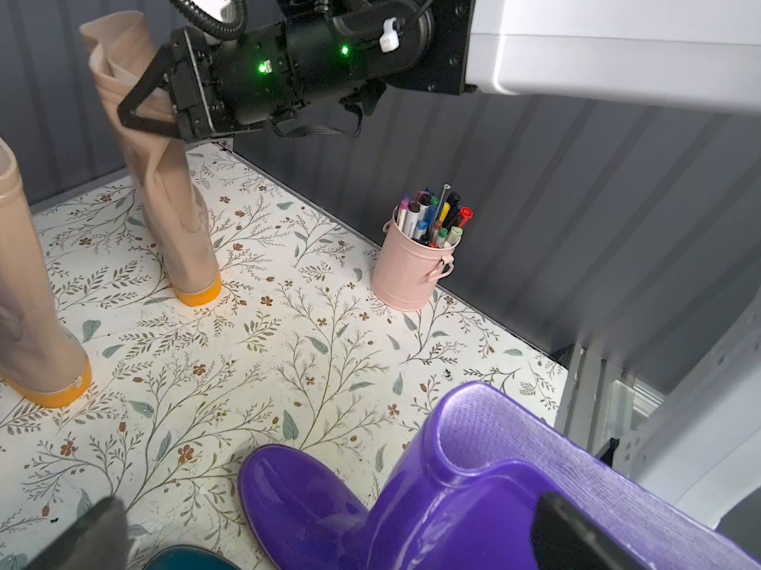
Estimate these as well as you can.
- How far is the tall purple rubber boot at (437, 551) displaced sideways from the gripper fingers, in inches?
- Right 2.3 in.
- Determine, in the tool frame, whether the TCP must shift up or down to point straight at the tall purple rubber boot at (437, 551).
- Down.
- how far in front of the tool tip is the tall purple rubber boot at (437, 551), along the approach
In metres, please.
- 0.074 m.
